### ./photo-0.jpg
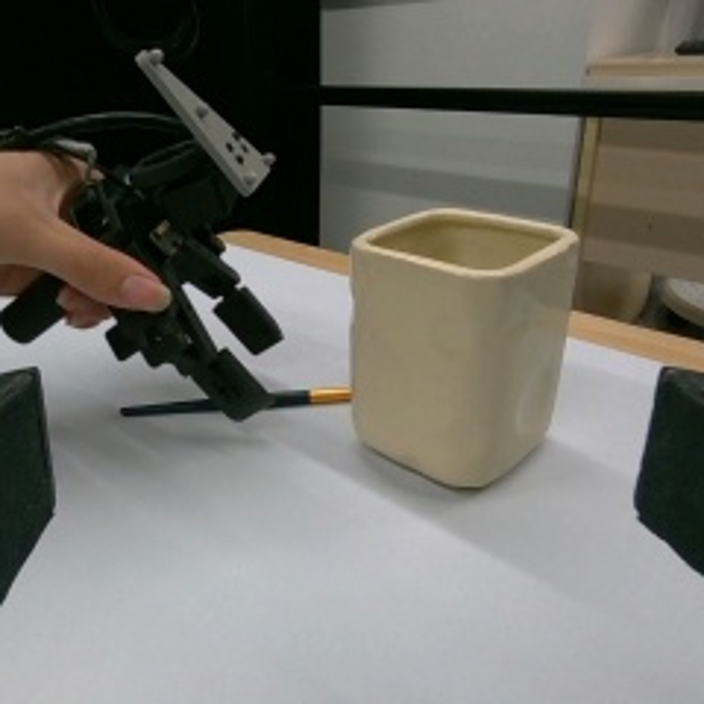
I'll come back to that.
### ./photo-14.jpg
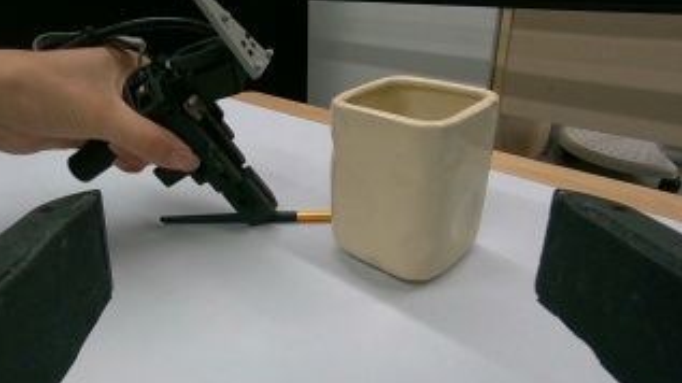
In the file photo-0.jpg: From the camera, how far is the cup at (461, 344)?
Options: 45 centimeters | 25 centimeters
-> 25 centimeters
